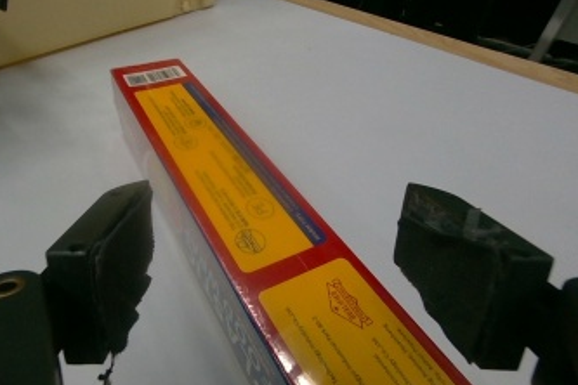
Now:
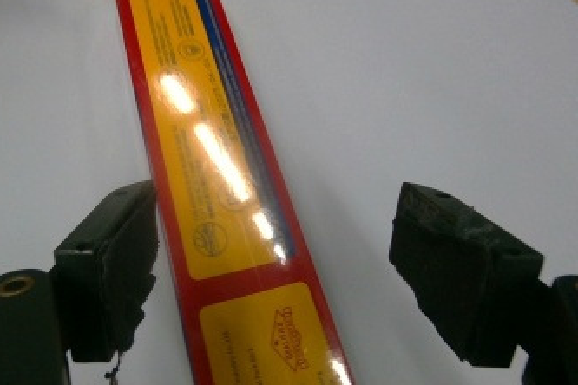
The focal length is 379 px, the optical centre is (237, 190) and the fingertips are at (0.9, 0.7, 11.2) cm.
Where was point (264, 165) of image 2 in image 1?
[279, 183]
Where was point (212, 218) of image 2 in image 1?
[247, 226]
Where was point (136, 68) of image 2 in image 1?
[154, 140]
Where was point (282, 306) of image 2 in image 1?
[330, 278]
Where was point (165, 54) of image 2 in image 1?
[176, 128]
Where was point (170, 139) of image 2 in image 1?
[195, 178]
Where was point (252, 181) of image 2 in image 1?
[272, 195]
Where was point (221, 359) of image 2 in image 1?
[291, 332]
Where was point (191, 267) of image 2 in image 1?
[241, 264]
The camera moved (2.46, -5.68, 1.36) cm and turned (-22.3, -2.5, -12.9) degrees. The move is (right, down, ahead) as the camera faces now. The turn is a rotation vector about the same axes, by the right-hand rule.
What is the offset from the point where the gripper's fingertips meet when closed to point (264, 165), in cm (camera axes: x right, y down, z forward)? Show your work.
Same point in image 1: (279, 183)
Lens distortion: small
Without the rotation = (279, 183) rotated by (22.3, 2.5, 12.9) degrees = (318, 40)
Parallax in y = 40 - 165 = -125 px
Pixels from centre = 40 - 190 = -150 px
Depth = (focal length * move down - pixels from centre * move ahead) / parallax = (379 * (-5.68) - (-150) * 1.36) / (-125) = (-2152.72 - (-204)) / (-125) = -1948.72 / (-125) = 15.6 cm
Right of the camera = (x - centre x) * depth / focal length = (264 - 237) * 15.6 / 379 = 1.1 cm
Down from the camera = (y - centre y) * depth / focal length = (165 - 190) * 15.6 / 379 = -1.0 cm
Offset = (right, down, depth) - fingertips = (1.1, -1.0, 15.6) - (0.9, 0.7, 11.2) = (0.2, -1.7, 4.4) cm
Is that point where the fingertips would close? no
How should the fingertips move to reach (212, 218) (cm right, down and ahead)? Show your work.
Same point in image 1: (247, 226)
Lens distortion: small
Without the rotation = (247, 226) rotated by (22.3, 2.5, 12.9) degrees = (273, 80)
Parallax in y = 80 - 218 = -138 px
Pixels from centre = 80 - 190 = -110 px
Depth = (focal length * move down - pixels from centre * move ahead) / parallax = (379 * (-5.68) - (-110) * 1.36) / (-138) = (-2152.72 - (-149.6)) / (-138) = -2003.12 / (-138) = 14.5 cm
Right of the camera = (x - centre x) * depth / focal length = (212 - 237) * 14.5 / 379 = -1.0 cm
Down from the camera = (y - centre y) * depth / focal length = (218 - 190) * 14.5 / 379 = 1.1 cm
Offset = (right, down, depth) - fingertips = (-1.0, 1.1, 14.5) - (0.9, 0.7, 11.2) = (-1.9, 0.4, 3.3) cm
Is that point where the fingertips would close? no
